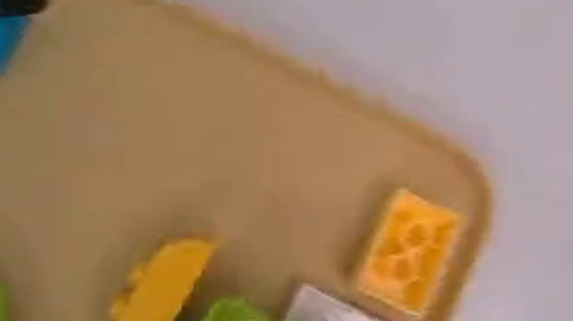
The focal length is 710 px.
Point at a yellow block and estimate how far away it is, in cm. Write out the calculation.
Location: (144, 314)
Edges: (127, 290), (174, 317)
Size in pixels = sqrt((174 - 127)^2 + (317 - 290)^2) = 54 px
True size ≈ 2.2 cm
Distance = focal length * true size / size in pixels = 710 * 2.2 / 54 = 28.9 cm
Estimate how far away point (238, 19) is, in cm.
33.3
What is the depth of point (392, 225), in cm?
31.6
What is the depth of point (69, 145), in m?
0.313
